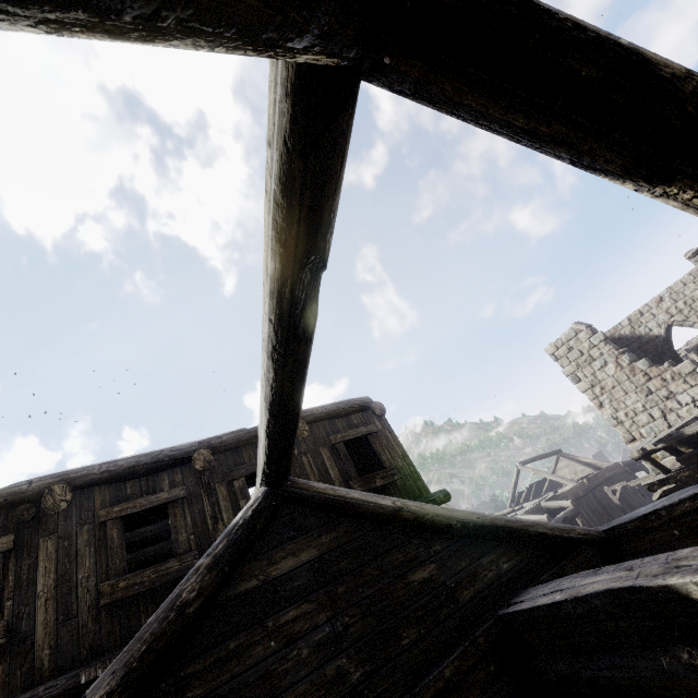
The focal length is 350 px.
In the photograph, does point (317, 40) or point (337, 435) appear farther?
point (337, 435)

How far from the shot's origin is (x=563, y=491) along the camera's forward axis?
1045 inches

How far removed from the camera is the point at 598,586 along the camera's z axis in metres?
3.09

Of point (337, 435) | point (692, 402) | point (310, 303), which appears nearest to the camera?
point (310, 303)

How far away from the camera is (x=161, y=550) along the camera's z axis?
1127cm

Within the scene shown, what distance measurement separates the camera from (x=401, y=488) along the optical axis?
26.6 feet

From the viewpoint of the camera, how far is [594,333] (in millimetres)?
14367

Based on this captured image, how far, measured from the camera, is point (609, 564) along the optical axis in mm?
5074

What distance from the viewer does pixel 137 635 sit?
324 cm

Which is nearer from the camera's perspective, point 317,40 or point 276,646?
point 317,40

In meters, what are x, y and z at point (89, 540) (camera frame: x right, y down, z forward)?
(-4.17, 3.08, 5.62)

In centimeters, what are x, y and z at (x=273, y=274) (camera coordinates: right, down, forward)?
(-51, -50, 234)

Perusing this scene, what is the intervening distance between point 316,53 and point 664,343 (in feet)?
71.9

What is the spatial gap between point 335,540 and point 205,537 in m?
3.11

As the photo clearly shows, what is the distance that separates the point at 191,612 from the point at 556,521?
78.0 feet

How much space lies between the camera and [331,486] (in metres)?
4.77

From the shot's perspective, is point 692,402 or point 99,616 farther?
point 692,402

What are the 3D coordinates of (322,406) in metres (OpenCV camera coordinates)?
(-0.67, 1.44, 8.80)

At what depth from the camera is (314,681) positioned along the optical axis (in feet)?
11.2

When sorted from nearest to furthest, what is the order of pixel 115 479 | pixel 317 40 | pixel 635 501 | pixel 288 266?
pixel 317 40 → pixel 288 266 → pixel 115 479 → pixel 635 501

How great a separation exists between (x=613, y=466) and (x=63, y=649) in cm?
3401

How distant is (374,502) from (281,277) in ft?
11.7

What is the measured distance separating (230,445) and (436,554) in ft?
15.1
